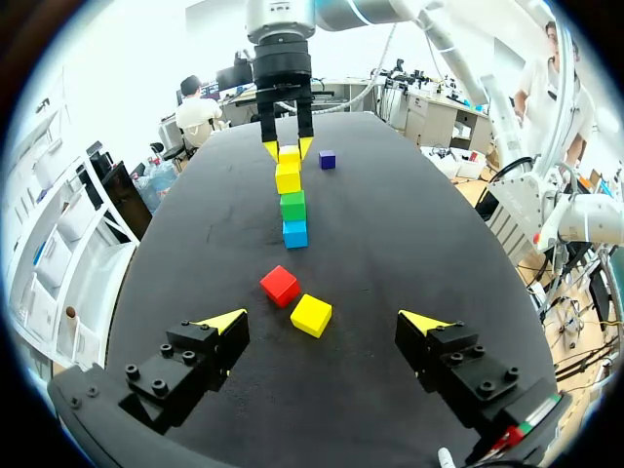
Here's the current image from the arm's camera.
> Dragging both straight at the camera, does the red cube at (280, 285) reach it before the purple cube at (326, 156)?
Yes
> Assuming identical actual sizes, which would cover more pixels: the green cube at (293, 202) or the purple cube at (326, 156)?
The green cube
